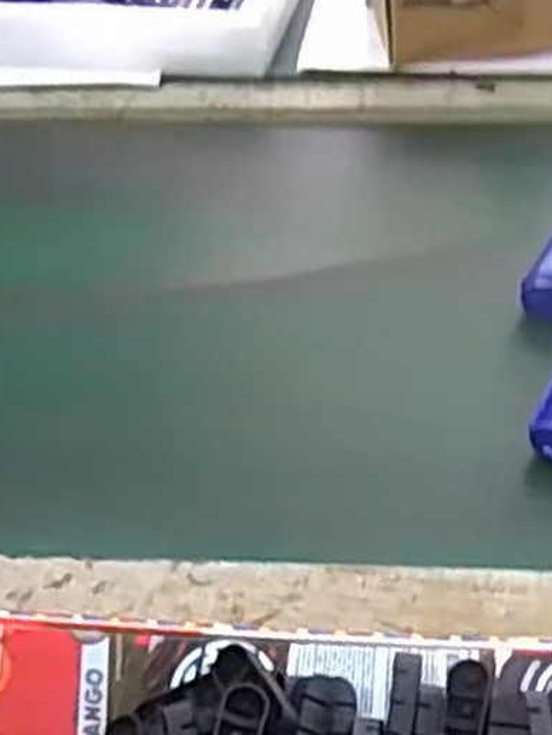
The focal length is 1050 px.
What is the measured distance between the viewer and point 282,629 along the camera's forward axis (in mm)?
455

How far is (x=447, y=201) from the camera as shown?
806 millimetres

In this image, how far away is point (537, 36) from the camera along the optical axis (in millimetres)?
772

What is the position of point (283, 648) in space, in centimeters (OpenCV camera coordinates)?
(0.4, 11.8, 44.2)

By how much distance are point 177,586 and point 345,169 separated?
42.6 cm

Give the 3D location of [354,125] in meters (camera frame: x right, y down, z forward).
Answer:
(0.060, -0.180, 0.782)

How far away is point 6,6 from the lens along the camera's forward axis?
0.866 meters

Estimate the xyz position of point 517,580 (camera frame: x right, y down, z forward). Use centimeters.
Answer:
(11.0, 9.7, 46.8)

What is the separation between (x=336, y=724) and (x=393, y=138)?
51.7 cm

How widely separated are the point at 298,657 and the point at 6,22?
2.080 ft

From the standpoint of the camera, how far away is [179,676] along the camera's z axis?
1.435ft

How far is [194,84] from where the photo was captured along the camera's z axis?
2.693 ft

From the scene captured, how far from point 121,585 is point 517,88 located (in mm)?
490

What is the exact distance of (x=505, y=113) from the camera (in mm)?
768

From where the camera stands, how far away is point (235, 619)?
0.469 metres

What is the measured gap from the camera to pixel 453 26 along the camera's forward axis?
76.5 cm
